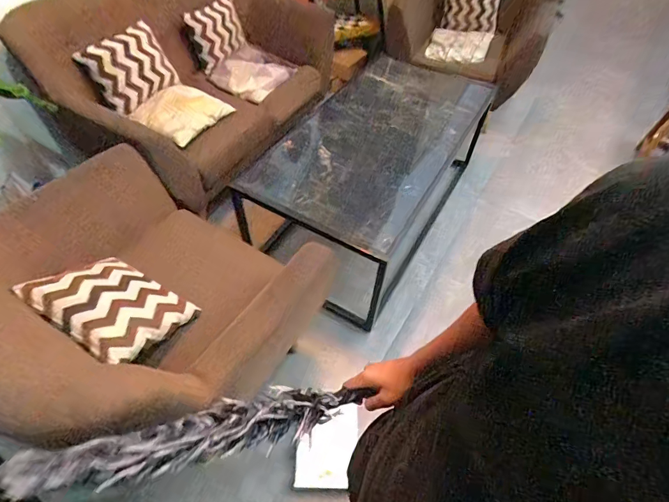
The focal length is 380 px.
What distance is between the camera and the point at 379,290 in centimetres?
166.8

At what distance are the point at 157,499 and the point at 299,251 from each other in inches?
37.66

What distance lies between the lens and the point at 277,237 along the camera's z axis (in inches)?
62.84

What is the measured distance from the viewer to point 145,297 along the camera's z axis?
1014mm

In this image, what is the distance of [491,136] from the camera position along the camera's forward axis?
1.84 m

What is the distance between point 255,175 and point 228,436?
1091 mm

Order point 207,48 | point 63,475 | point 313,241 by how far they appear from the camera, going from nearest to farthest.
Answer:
point 63,475, point 313,241, point 207,48

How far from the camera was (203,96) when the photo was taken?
1.74 m

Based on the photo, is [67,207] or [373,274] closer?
[67,207]

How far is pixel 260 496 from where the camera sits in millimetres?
1183

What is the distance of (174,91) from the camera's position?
169.3 centimetres

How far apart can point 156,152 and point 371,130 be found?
0.92 meters

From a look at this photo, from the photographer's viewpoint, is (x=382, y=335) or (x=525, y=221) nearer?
(x=382, y=335)

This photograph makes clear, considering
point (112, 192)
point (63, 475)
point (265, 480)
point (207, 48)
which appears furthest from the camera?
point (207, 48)

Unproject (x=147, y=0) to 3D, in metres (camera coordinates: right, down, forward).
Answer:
(-0.857, -1.150, 1.762)

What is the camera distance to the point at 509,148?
1931 mm

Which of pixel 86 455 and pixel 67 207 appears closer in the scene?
pixel 86 455

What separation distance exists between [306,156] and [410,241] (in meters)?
0.58

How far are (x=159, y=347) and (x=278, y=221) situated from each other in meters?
0.85

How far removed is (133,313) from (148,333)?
0.06 meters

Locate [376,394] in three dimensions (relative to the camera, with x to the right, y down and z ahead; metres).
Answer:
(0.069, 0.236, 0.631)

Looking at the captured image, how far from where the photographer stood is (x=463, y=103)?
180.7cm

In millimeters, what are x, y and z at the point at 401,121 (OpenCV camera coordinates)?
(286, -552, 1632)
